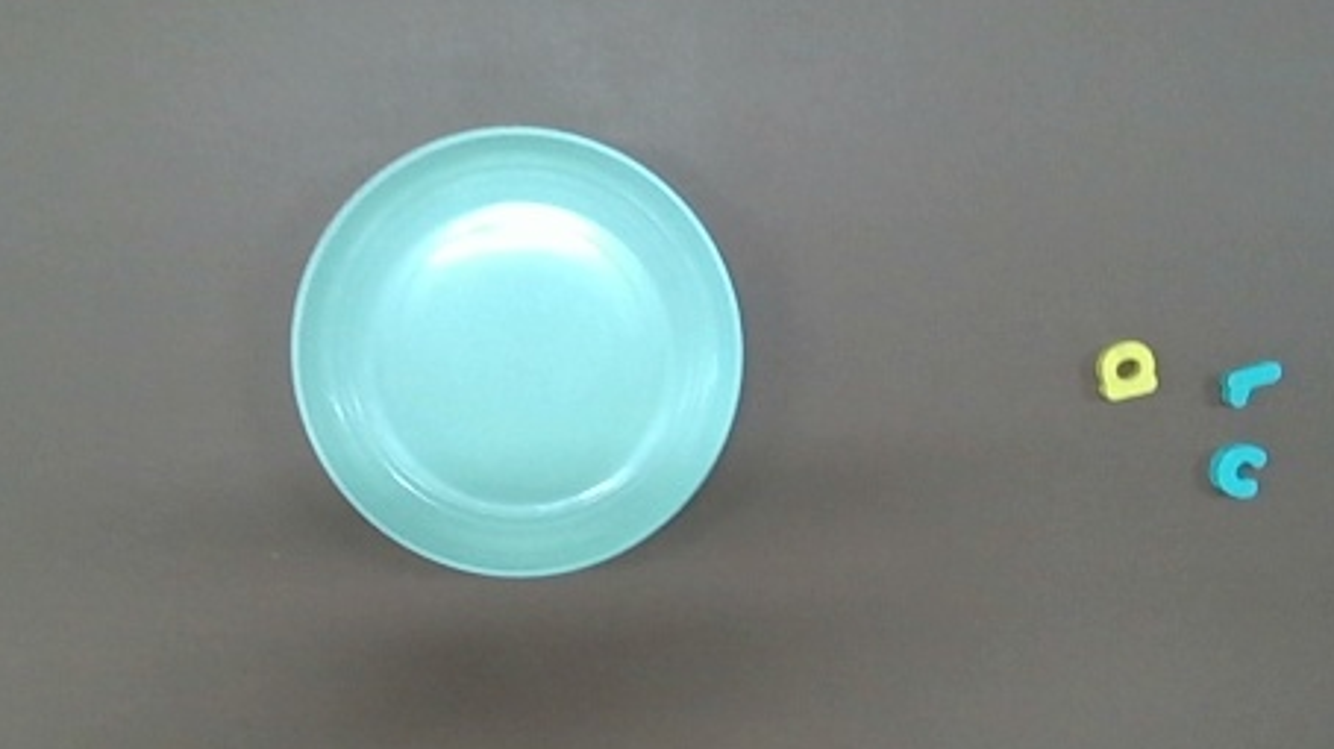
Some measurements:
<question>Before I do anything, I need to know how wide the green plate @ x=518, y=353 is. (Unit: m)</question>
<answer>Approx. 0.199 metres</answer>
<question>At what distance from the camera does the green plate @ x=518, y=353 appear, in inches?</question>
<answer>Approx. 20.5 inches</answer>
